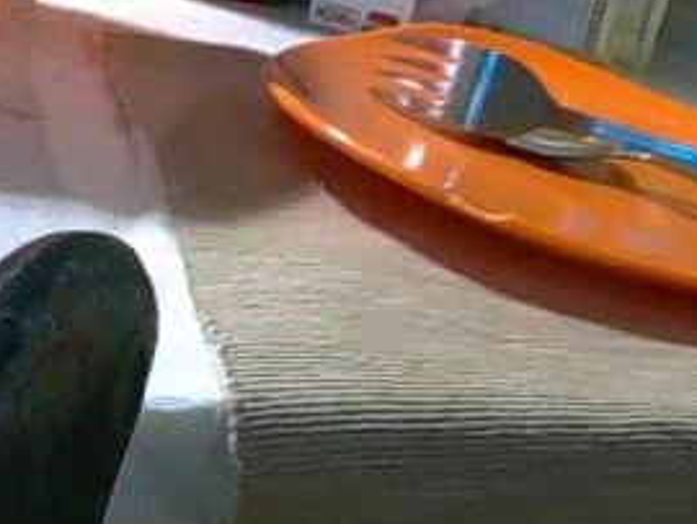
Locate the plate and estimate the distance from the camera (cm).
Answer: 607,189, 31.8 cm
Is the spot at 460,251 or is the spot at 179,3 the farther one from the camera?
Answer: spot at 179,3
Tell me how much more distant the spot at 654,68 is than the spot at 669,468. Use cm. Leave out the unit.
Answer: 39.4
